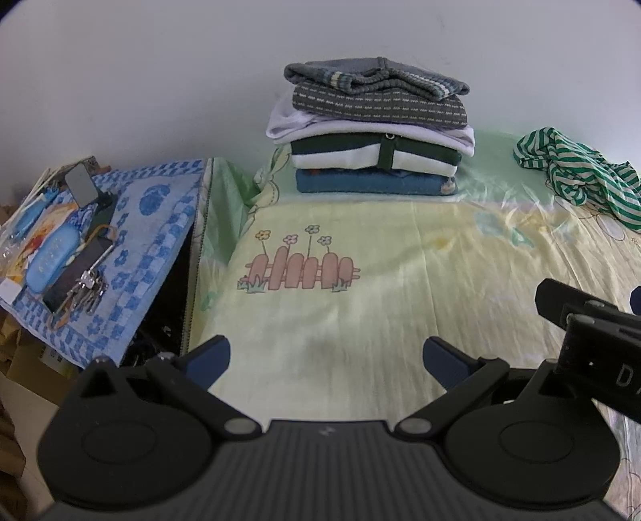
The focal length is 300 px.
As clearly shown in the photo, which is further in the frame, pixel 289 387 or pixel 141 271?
pixel 141 271

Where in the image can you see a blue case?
(50, 259)

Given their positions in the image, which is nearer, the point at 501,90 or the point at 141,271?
the point at 141,271

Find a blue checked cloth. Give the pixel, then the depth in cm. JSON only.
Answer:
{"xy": [152, 237], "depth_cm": 42.1}

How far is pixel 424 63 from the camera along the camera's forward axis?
43.2 cm

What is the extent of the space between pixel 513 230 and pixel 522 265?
2.48 inches

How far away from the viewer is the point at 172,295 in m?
0.471

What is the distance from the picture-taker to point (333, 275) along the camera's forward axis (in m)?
0.329

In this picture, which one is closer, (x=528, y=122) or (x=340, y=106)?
(x=340, y=106)

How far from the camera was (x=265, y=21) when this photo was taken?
1.283 feet

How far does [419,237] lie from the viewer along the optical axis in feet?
1.172

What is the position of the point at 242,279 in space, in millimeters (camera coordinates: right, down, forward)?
(-101, 14, 335)

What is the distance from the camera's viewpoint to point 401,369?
25.6cm

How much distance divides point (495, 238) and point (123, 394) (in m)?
0.403

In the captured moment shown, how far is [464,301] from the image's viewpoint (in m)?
0.296

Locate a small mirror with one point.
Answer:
(80, 186)

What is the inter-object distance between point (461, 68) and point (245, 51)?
0.404 meters

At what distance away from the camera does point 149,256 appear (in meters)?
0.393

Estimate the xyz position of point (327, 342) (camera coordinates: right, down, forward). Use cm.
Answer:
(-0.3, 7.2, 27.9)

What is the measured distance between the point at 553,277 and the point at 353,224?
0.271 metres
